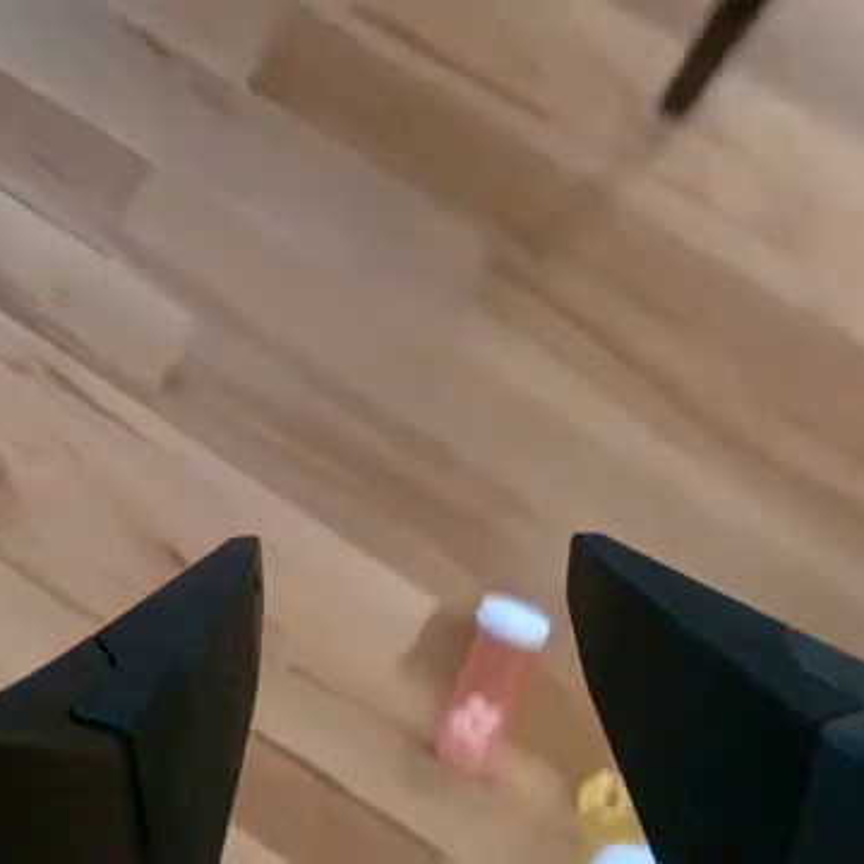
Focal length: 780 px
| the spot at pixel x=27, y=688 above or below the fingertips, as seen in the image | below |
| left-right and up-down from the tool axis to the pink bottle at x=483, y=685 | 4.2 cm right; 14.9 cm down |
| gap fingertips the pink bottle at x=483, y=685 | 22.3 cm |
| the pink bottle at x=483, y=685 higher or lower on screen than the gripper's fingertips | lower |
